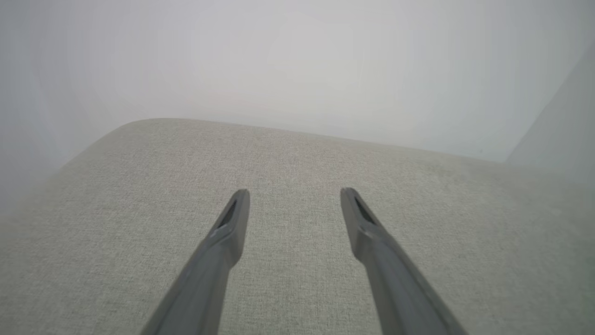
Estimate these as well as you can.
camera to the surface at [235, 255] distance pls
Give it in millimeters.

81 millimeters

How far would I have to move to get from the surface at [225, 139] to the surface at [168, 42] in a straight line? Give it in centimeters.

30 centimeters

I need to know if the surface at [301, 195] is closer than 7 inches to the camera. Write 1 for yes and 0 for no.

0

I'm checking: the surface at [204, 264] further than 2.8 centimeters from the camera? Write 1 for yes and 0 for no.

1

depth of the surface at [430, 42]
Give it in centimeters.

52 centimeters

